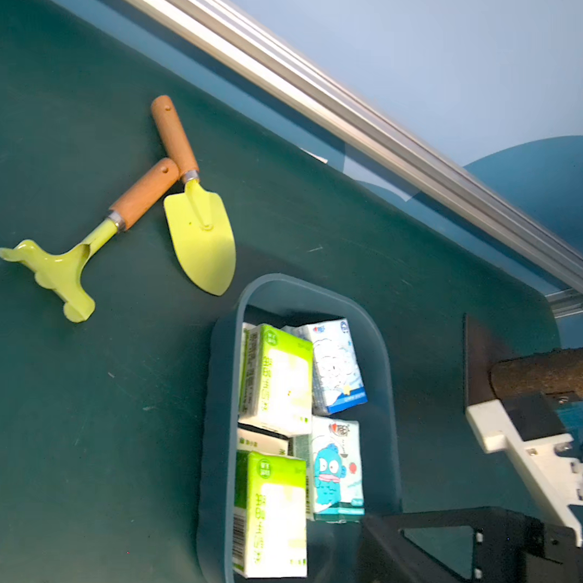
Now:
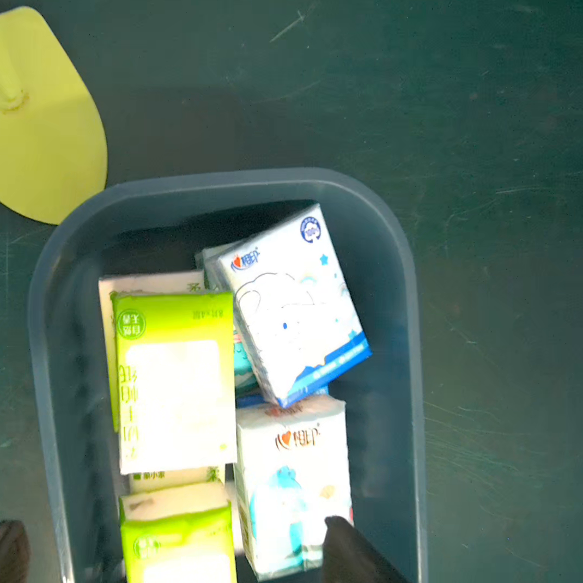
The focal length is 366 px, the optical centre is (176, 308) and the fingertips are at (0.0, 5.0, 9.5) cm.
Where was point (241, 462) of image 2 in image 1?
[312, 434]
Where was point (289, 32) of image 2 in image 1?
[316, 251]
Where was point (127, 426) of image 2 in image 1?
[264, 390]
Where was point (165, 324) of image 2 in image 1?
[286, 344]
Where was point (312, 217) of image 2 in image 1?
[344, 322]
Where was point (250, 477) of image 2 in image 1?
[316, 444]
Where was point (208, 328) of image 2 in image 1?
[304, 354]
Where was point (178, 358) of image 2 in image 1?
[288, 364]
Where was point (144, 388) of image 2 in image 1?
[274, 372]
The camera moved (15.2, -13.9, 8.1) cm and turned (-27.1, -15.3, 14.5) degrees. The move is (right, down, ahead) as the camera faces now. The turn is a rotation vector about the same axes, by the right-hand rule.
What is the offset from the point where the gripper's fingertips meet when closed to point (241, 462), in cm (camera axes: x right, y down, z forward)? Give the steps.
In image 1: (312, 434)
Lens distortion: small
With the camera's turn undone = (312, 434) rotated by (27.1, 15.3, -14.5) degrees = (442, 206)
Disparity in y = 206 − 462 = -256 px
Pixels from centre = 206 − 308 = -102 px
Depth = (focal length × move down − pixels from centre × move ahead) / disparity = (366 × (-13.9) − (-102) × 8.1) / (-256) = (-5087.4 − (-826.2)) / (-256) = -4261.2 / (-256) = 16.6 cm
Right of the camera ≈ 2.9 cm
Down from the camera ≈ 6.5 cm
From the fingertips = (right, down, depth) − fingertips = (2.9, 6.5, 16.6) − (0.0, 5.0, 9.5) = (2.9, 1.5, 7.1) cm
Between the fingers? no
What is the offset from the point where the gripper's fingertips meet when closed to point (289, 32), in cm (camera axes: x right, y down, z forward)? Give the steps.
In image 1: (316, 251)
Lens distortion: small
With the camera's turn undone = (316, 251) rotated by (27.1, 15.3, -14.5) degrees = (450, -61)
Disparity in x = 450 − 289 = 161 px
Pixels from centre = 450 − 176 = 274 px
Depth = (focal length × move right − pixels from centre × move ahead) / disparity = (366 × 15.2 − 274 × 8.1) / 161 = (5563.2 − 2219.4) / 161 = 3343.8 / 161 = 20.8 cm
Right of the camera ≈ 6.4 cm
Down from the camera ≈ -14.7 cm
From the fingertips = (right, down, depth) − fingertips = (6.4, -14.7, 20.8) − (0.0, 5.0, 9.5) = (6.4, -19.7, 11.3) cm
Between the fingers? no
